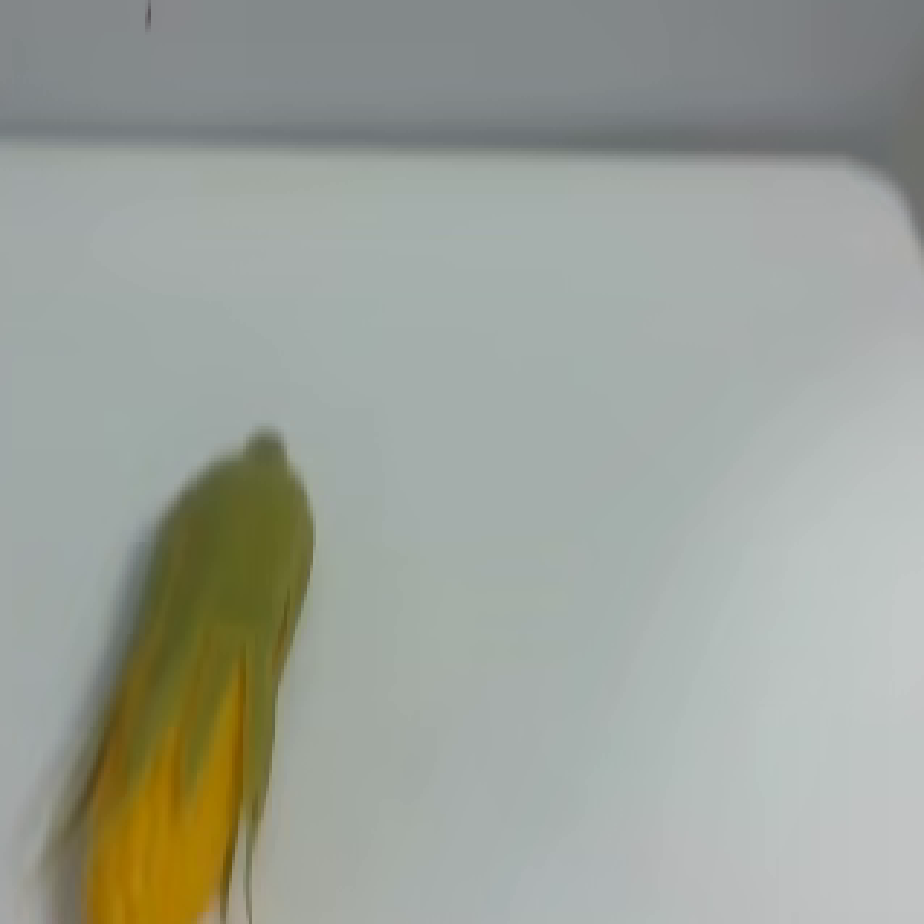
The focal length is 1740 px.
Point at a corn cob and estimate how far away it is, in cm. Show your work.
Position in the image: (186, 708)
Opposite edges: (113, 685), (273, 738)
Span in pixels = √((273 - 113)² + (738 - 685)²) = 169 px
True span ≈ 4.8 cm
Depth = focal length × true span / span in pixels = 1740 × 4.8 / 169 = 49.4 cm
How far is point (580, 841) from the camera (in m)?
0.503
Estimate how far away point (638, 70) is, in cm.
72.4
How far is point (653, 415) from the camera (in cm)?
63.3
